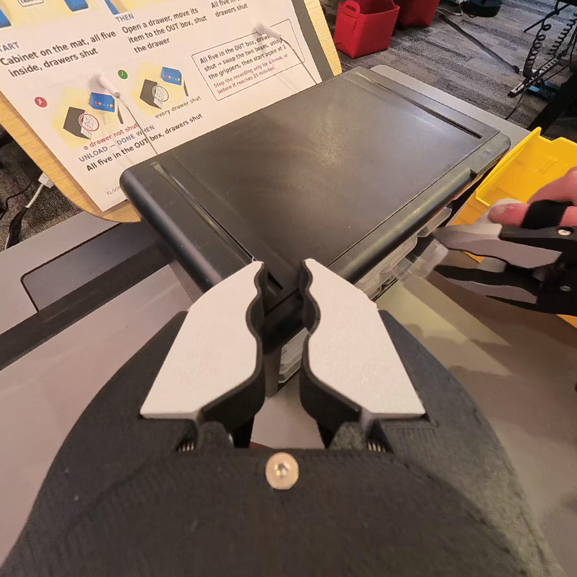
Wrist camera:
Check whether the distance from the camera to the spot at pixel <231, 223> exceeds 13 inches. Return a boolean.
False
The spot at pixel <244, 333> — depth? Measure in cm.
That's 8.4 centimetres.
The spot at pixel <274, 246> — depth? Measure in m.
Its depth is about 0.153 metres.
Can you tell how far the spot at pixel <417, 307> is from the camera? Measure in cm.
Around 38.0 centimetres.
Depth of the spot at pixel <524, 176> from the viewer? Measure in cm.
About 46.7 centimetres.
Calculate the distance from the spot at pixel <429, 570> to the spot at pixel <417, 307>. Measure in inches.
Estimated: 14.8 inches.
